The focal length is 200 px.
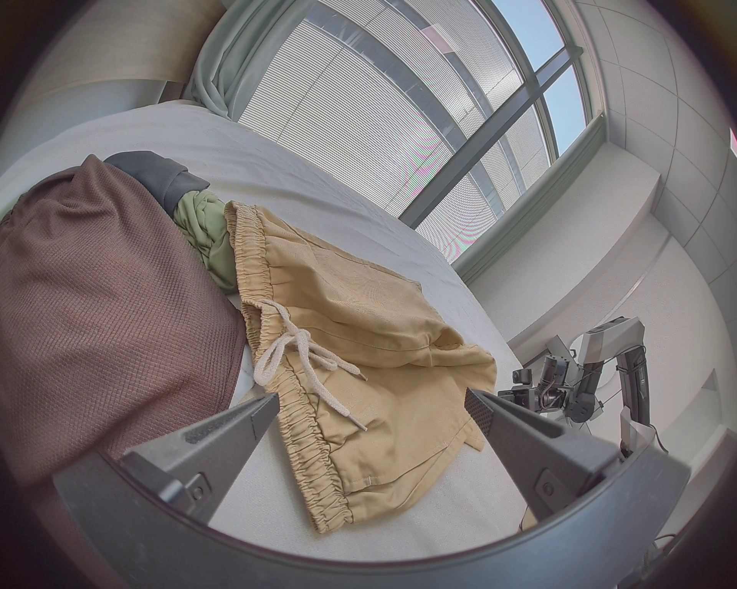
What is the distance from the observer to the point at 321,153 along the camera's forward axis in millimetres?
976

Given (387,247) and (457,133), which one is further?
(457,133)

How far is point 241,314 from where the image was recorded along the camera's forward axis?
16.0cm

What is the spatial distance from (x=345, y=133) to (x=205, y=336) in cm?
124.3

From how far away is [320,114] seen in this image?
2.651 feet

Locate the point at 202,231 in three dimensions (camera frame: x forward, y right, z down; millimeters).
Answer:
(160, -167, -64)

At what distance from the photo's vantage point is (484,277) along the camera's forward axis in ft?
6.599

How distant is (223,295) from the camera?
160mm

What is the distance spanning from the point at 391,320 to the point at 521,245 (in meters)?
2.313

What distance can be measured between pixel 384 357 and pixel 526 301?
6.982 feet

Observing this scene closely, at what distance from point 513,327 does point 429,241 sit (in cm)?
122.7

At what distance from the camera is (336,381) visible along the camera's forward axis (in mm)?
172

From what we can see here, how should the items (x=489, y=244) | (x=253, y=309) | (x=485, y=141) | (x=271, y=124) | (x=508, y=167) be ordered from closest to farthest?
(x=253, y=309) → (x=271, y=124) → (x=485, y=141) → (x=508, y=167) → (x=489, y=244)

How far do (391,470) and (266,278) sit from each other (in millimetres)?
205

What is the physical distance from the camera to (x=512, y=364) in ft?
2.438

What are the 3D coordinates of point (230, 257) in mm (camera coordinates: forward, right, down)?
(174, -138, -37)

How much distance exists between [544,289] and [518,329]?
48.5 cm

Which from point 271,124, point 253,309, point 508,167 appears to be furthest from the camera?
point 508,167

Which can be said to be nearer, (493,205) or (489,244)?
(493,205)

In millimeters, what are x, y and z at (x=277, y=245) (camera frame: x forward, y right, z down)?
(173, -84, -46)

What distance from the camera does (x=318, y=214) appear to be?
0.451 m

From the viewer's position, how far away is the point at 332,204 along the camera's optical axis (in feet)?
1.749

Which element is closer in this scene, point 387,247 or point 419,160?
point 387,247
